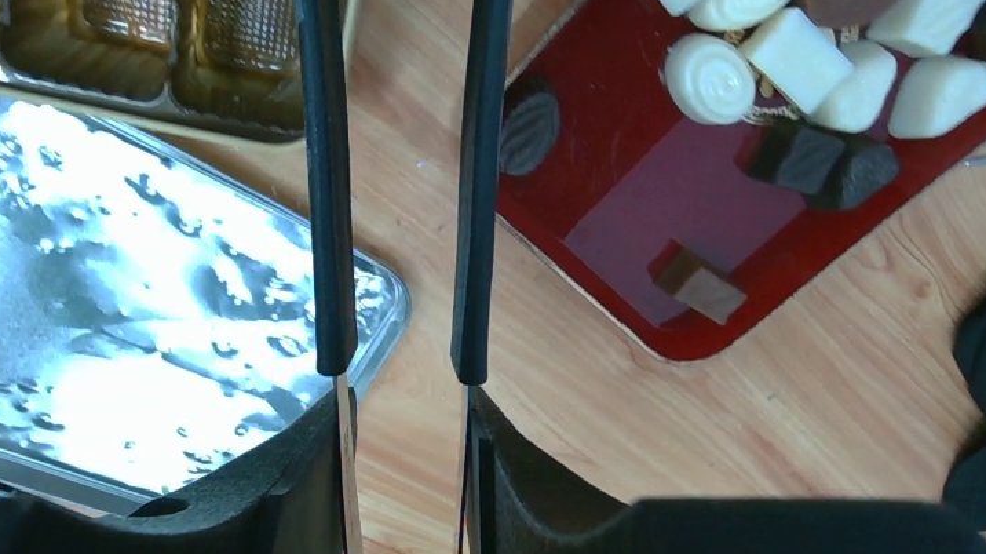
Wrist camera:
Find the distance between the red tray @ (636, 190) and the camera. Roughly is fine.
About 0.25 m from the camera.
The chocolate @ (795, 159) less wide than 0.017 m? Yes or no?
No.
